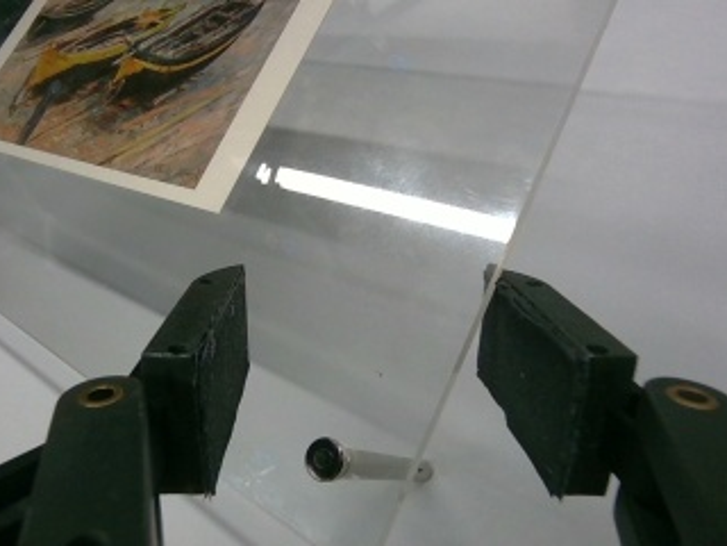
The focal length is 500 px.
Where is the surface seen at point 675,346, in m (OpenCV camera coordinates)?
(0.094, 0.022, 0.156)

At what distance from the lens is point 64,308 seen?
225 millimetres

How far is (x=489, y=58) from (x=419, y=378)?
177mm

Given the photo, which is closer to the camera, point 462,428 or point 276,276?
point 462,428

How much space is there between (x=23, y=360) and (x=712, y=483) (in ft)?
0.799

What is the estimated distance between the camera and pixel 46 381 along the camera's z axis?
0.651ft

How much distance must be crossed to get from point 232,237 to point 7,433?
121 mm

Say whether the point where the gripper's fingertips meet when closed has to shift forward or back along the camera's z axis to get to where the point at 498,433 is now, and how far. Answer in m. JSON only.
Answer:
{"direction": "forward", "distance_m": 0.038}

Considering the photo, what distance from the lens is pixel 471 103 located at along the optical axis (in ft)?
0.781

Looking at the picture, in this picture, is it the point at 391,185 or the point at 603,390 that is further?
the point at 391,185

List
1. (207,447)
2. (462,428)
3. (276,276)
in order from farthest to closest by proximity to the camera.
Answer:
1. (276,276)
2. (462,428)
3. (207,447)

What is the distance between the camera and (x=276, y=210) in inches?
8.80

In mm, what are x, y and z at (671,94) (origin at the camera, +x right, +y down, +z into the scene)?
(132, -77, 223)

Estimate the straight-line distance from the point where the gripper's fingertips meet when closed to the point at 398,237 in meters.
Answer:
0.090

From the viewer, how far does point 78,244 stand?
0.250 metres

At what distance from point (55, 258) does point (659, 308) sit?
0.889 ft

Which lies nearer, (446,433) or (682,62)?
(446,433)

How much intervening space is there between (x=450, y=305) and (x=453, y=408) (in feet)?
0.122

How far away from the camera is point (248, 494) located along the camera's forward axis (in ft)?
0.502

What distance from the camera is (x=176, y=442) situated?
6.8cm

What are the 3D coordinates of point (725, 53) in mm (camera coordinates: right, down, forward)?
(160, -97, 231)

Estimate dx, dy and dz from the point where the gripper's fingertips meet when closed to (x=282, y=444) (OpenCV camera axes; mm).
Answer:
(-26, 50, 48)

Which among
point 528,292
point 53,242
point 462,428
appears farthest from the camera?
point 53,242

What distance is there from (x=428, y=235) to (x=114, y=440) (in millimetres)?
155

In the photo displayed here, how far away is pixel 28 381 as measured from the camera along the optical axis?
0.658 ft

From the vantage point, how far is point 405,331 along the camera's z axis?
175 mm

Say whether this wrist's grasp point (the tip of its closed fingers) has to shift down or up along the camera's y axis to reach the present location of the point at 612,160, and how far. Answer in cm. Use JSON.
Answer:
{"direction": "up", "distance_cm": 5.2}
